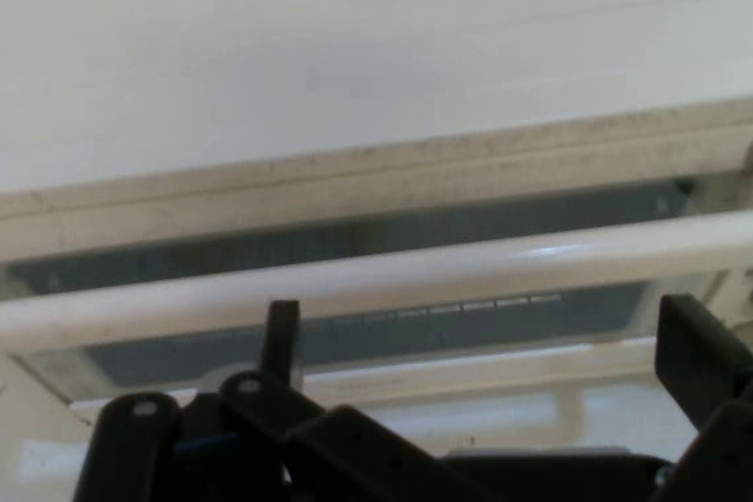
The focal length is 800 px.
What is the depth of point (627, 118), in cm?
32.6
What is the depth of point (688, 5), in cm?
34.8
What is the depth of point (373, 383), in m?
0.502
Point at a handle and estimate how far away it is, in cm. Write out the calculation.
Position in the image: (343, 287)
Edges: (329, 262), (335, 314)
Apparent size = sqrt((335 - 329)^2 + (314 - 262)^2) = 52 px
True size: about 2.1 cm
Depth = focal length * true size / apparent size = 800 * 2.1 / 52 = 32.3 cm
